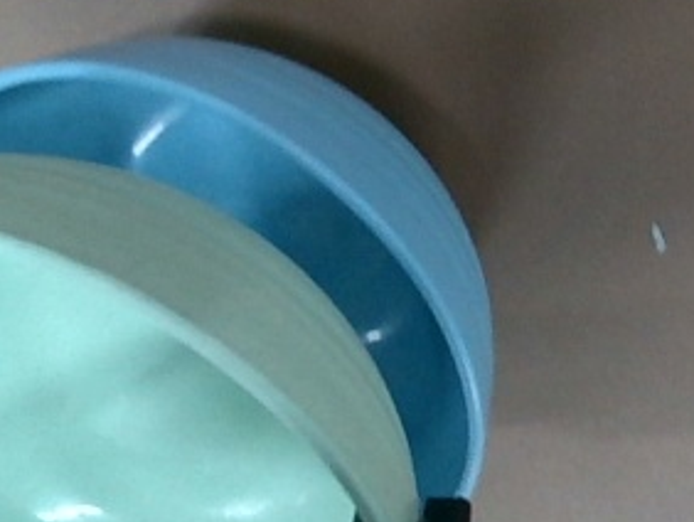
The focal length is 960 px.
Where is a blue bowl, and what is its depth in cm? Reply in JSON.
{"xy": [362, 185], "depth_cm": 17.8}
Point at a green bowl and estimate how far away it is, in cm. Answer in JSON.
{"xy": [18, 409], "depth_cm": 19.3}
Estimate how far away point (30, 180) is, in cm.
13.2
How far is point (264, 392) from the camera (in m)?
0.12
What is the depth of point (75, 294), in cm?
20.1
